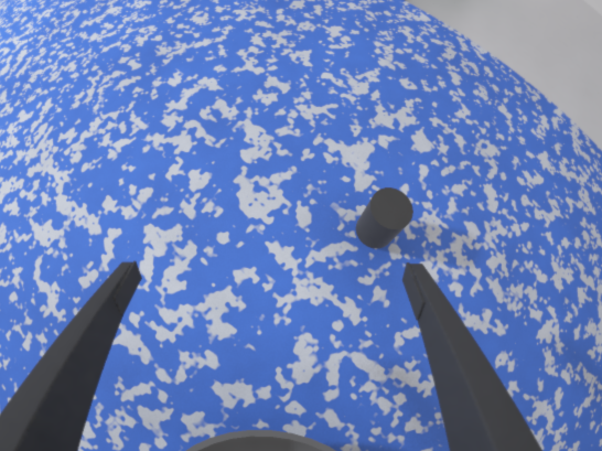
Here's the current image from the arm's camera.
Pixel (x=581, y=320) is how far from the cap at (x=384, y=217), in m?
0.182 m
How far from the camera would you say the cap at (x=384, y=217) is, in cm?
15.4 cm
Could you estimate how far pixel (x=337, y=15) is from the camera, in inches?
10.3 in
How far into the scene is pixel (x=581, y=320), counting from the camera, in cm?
17.2 cm
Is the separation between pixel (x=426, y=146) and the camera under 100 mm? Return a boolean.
false
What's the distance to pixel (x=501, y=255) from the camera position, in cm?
18.6 cm
